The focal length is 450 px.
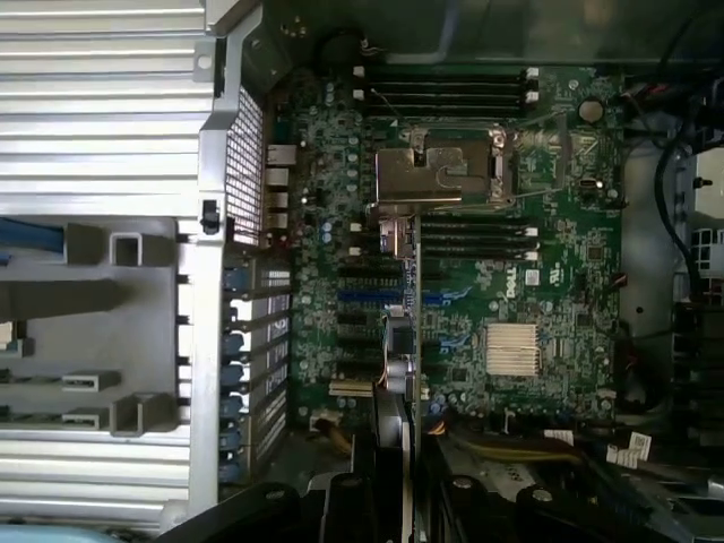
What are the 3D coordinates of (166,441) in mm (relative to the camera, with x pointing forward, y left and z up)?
(425, 186, -158)

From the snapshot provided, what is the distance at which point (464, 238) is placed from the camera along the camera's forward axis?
38.5 centimetres

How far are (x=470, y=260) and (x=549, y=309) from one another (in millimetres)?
79

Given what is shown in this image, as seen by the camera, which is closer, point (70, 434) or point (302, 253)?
point (302, 253)

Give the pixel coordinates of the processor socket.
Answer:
(437, 174)

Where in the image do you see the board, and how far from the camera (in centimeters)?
(510, 272), 38.3 centimeters

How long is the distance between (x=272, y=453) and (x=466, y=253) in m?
0.226

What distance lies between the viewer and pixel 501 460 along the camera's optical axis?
32.6 centimetres

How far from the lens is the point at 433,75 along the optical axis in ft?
1.266

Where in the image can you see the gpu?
[406,339]

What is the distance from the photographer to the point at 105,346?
1.392 ft

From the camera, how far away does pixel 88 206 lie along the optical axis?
0.435m

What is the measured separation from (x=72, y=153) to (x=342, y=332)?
321 millimetres

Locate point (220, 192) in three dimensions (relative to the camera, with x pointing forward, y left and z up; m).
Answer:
(0.247, 0.078, 0.047)

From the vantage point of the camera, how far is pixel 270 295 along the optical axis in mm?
335

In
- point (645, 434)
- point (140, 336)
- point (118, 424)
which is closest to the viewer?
point (645, 434)

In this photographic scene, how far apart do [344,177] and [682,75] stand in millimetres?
295

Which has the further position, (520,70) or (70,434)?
(70,434)

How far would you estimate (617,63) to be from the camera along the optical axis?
0.375 metres

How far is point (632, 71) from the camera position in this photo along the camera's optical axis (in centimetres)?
37.7
